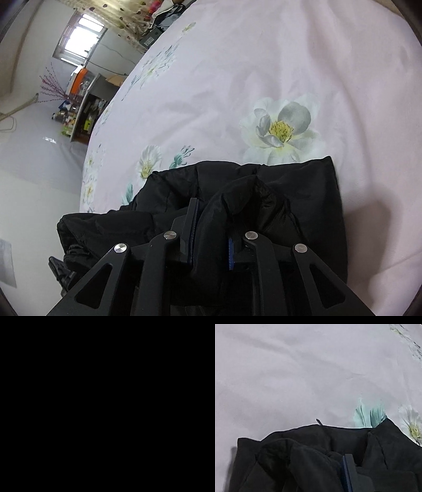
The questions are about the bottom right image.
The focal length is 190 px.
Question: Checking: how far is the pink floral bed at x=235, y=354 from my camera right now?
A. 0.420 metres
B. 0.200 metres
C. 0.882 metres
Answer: B

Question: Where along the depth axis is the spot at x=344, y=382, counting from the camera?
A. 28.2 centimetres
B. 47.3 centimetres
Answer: A

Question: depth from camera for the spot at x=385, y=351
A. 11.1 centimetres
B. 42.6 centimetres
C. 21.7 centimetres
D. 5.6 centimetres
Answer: B

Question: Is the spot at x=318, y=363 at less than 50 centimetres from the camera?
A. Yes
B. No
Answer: A

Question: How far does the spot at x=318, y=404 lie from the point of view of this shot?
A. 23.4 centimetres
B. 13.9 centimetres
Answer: A

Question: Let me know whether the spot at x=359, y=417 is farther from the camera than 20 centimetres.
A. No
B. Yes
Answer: B

